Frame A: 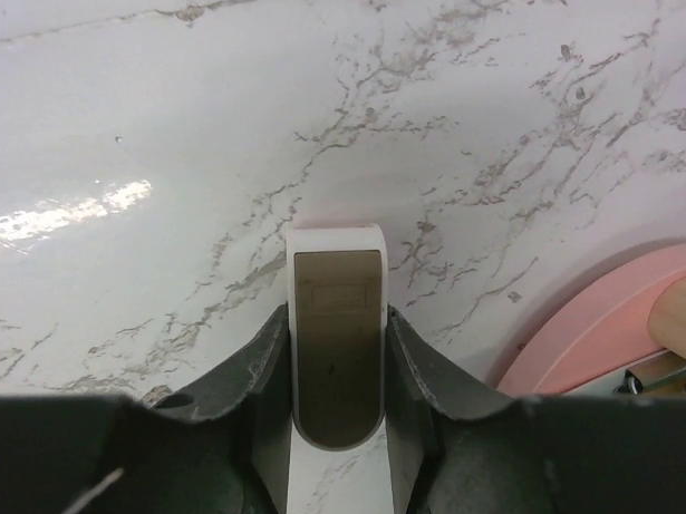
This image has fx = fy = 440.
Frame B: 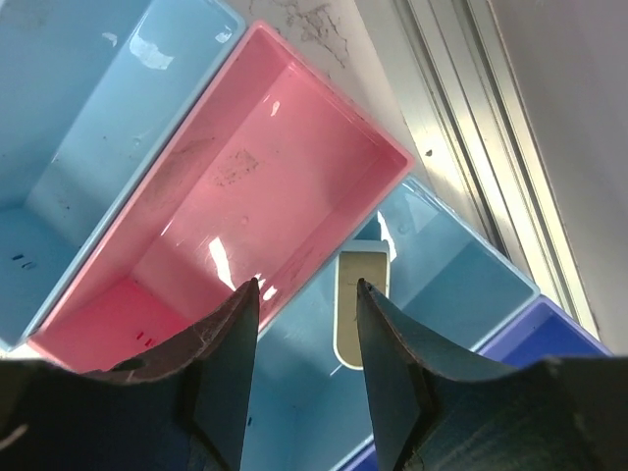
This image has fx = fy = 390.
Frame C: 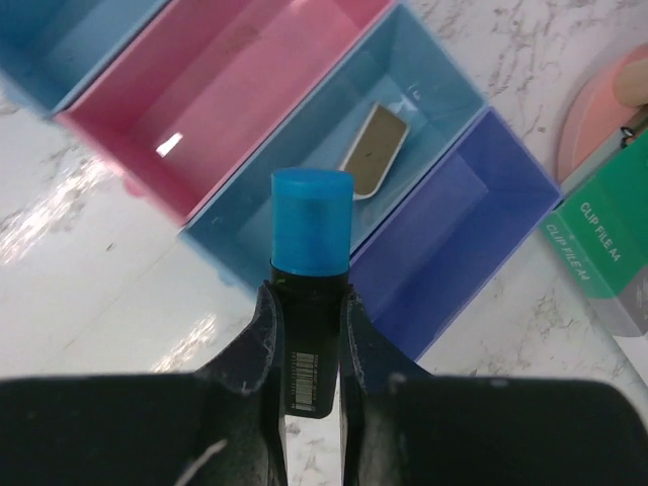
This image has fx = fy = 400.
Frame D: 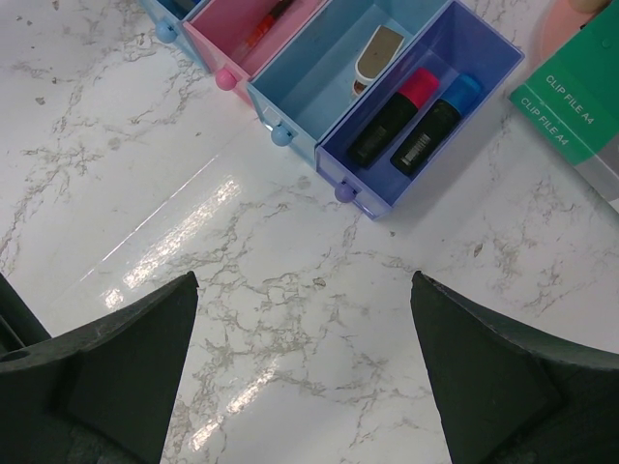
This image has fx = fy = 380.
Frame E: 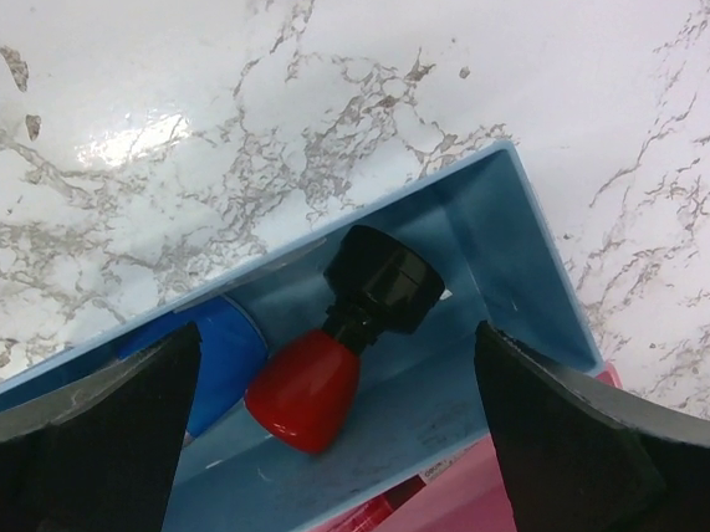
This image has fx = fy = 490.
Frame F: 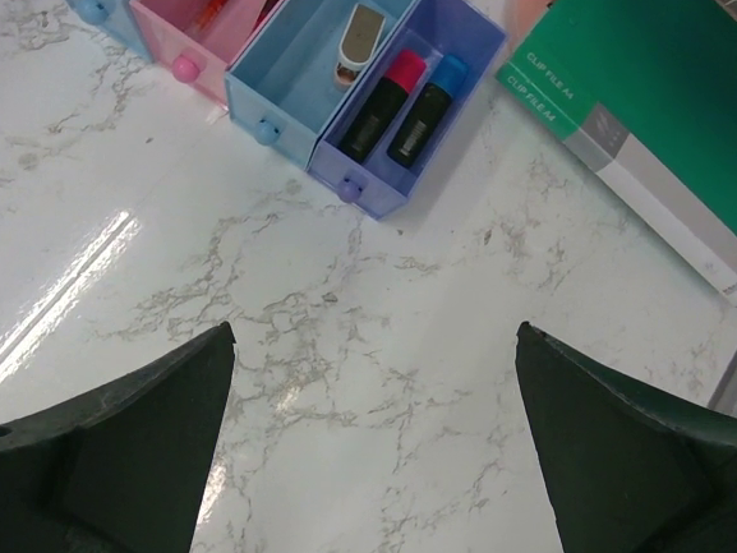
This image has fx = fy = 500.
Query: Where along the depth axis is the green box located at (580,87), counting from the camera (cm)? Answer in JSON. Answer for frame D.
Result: {"result_cm": 31.3}
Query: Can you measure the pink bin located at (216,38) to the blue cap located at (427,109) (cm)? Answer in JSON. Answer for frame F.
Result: {"result_cm": 18.2}
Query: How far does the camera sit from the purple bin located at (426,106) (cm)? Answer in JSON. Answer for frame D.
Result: {"result_cm": 35.7}
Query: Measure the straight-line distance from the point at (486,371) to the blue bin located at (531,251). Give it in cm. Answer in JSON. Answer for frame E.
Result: {"result_cm": 4.0}
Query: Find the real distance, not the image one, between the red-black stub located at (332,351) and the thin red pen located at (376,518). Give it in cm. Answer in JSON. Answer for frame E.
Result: {"result_cm": 9.2}
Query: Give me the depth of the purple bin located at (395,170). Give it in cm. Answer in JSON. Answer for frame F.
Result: {"result_cm": 42.5}
